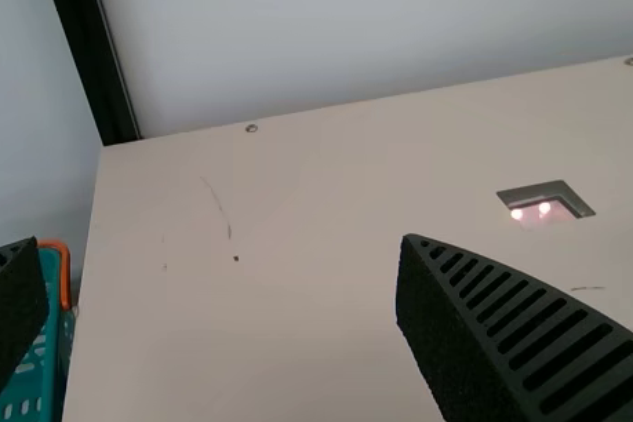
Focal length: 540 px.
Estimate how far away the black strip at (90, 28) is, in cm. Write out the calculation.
Physical span: about 4.1 cm
Edge pixels: (66, 37), (106, 23)
Span in pixels = sqrt((106 - 66)^2 + (37 - 23)^2) = 42 px
Distance = focal length * physical span / span in pixels = 540 * 4.1 / 42 = 52.7 cm
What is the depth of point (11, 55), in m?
0.562
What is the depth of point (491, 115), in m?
0.557
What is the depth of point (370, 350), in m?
0.358
